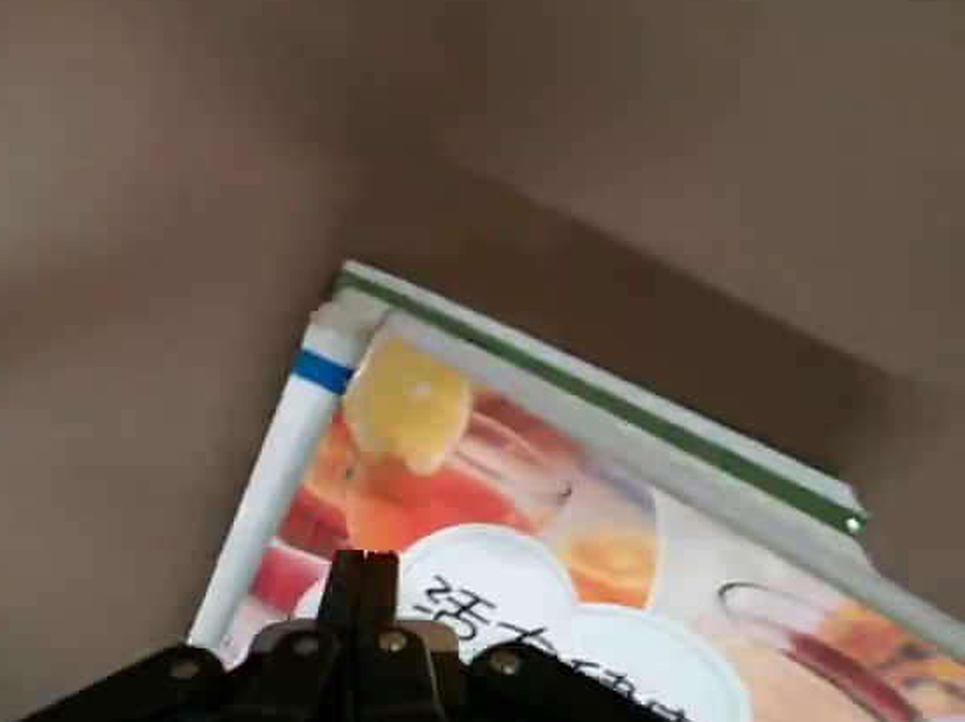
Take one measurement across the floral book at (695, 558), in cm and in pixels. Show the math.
Actual size ~ 15.7 cm
Edges: (299, 486), (914, 599)
Apparent size = sqrt((914 - 299)**2 + (599 - 486)**2) = 625 px
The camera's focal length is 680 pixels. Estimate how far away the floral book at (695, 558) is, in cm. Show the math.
Depth = focal length * actual size / apparent size = 680 * 15.7 / 625 = 17.1 cm
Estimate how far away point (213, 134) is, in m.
0.217
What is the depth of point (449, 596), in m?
0.184
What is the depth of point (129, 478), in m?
0.272
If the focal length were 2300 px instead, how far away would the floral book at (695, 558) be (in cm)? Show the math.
Depth = focal length * actual size / apparent size = 2300 * 15.7 / 625 = 57.8 cm
